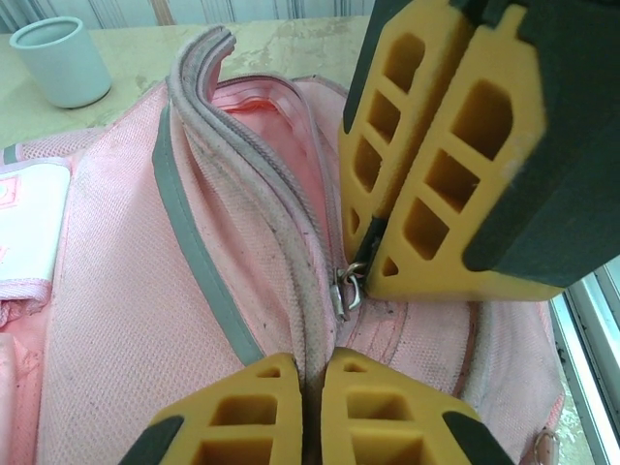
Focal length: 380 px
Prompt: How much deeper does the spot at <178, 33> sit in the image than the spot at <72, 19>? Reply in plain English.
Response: The depth of the spot at <178, 33> exceeds that of the spot at <72, 19> by 137 millimeters.

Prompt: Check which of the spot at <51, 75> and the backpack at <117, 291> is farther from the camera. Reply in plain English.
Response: Given the spot at <51, 75> and the backpack at <117, 291>, the farther one from the lens is the spot at <51, 75>.

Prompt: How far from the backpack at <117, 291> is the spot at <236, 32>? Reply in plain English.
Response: The backpack at <117, 291> lies at a distance from the spot at <236, 32> of about 495 millimeters.

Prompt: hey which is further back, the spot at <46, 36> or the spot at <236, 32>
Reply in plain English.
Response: In this photo, of the spot at <46, 36> and the spot at <236, 32>, the more distant one is the spot at <236, 32>.

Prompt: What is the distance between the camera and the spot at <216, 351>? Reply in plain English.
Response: From the viewpoint of this photo, the spot at <216, 351> is 132 millimeters away.

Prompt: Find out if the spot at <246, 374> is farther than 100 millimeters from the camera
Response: no

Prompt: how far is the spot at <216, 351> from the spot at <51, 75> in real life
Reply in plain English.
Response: Taking depth into account, the spot at <51, 75> and the spot at <216, 351> are 423 millimeters apart.

